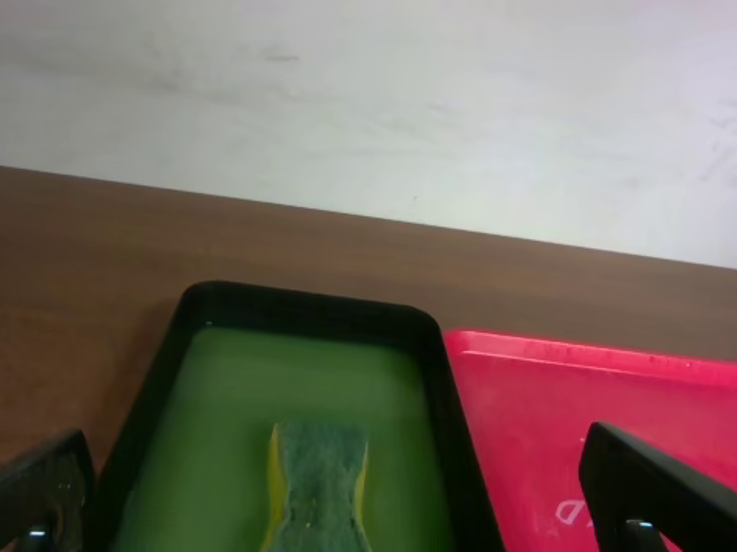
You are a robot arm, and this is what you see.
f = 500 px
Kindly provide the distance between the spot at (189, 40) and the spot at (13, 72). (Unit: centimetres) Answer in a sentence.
Going straight from the spot at (189, 40) to the spot at (13, 72) covers 19.6 centimetres.
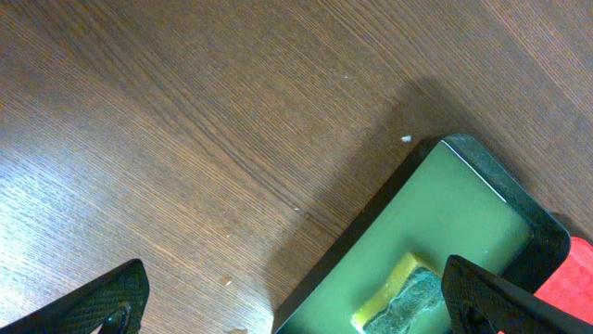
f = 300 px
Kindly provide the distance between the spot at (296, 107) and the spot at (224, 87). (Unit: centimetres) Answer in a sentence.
Going straight from the spot at (296, 107) to the spot at (224, 87) covers 6.6 centimetres.
